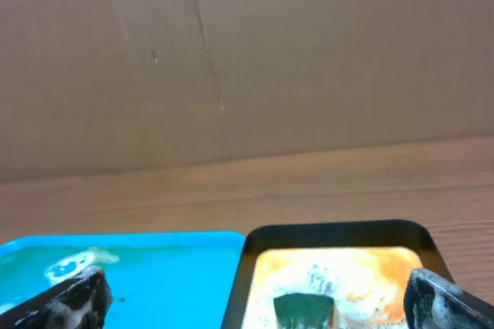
<question>Determine if the end effector, advanced 300 millimeters along its pointing direction, would still be short of the tray at [171, 271]. Answer yes or no.</question>
<answer>No</answer>
<question>Give me the side offset to the tray at [171, 271], measured from the fingertips.</question>
<answer>Left: 101 millimeters</answer>
